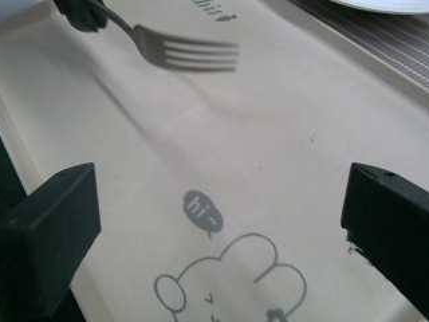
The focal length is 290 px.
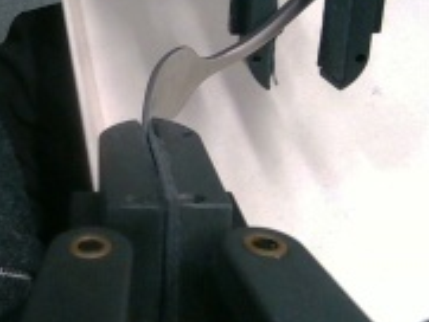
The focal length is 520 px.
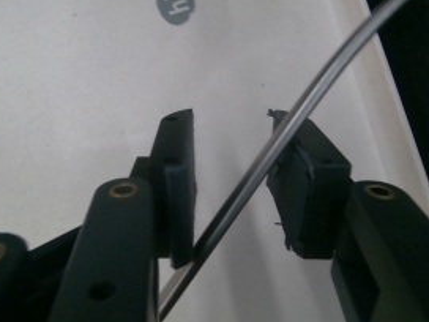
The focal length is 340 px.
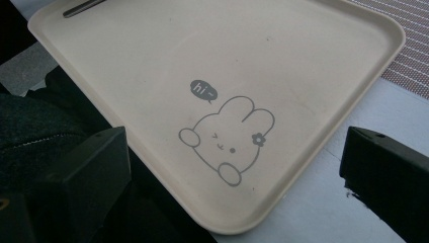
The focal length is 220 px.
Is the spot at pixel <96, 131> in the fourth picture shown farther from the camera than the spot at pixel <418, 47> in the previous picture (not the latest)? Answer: Yes.
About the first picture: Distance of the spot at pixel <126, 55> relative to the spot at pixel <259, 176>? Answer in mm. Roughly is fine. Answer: 159 millimeters.
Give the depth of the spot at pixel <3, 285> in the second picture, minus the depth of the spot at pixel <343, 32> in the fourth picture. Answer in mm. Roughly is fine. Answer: -57 millimeters.
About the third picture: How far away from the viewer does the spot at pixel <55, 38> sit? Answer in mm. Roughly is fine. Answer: 164 millimeters.
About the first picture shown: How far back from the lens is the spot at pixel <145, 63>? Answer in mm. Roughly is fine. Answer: 249 millimeters.
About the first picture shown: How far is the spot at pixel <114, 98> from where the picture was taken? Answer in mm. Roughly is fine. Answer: 229 millimeters.
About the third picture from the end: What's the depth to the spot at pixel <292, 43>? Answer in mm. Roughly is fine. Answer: 263 millimeters.
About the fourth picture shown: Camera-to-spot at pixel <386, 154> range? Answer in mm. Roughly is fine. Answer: 72 millimeters.
